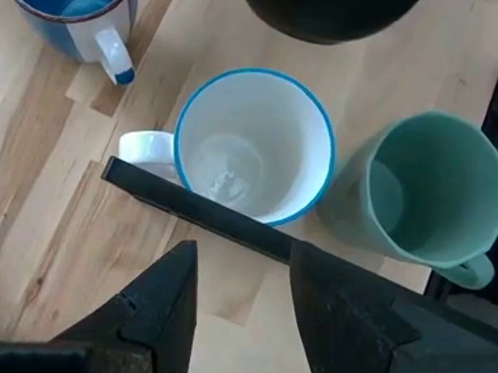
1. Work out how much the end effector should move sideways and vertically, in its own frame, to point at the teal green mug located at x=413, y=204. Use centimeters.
Right by 14.3 centimeters; down by 6.8 centimeters.
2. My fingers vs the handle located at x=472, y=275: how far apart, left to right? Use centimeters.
Right by 15.3 centimeters.
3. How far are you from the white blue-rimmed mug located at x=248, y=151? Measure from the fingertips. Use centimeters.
22.0 centimeters.
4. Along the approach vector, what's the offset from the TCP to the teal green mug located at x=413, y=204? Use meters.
0.203 meters.
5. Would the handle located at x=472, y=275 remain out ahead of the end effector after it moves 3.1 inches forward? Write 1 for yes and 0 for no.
1
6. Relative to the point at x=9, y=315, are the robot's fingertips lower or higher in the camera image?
Higher.
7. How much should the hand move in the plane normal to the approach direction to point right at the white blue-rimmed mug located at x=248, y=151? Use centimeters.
Right by 1.7 centimeters; down by 3.0 centimeters.
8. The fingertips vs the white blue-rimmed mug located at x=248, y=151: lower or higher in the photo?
Lower.
